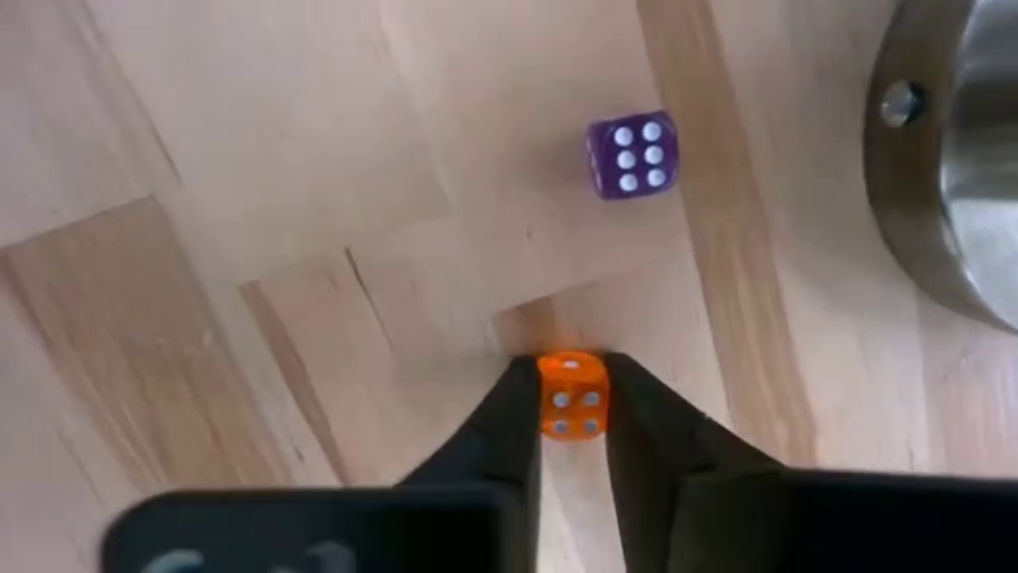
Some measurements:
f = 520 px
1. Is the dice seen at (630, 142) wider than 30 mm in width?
No
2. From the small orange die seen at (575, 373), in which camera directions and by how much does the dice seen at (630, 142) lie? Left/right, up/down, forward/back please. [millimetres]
Right by 9 mm / up by 43 mm / back by 10 mm
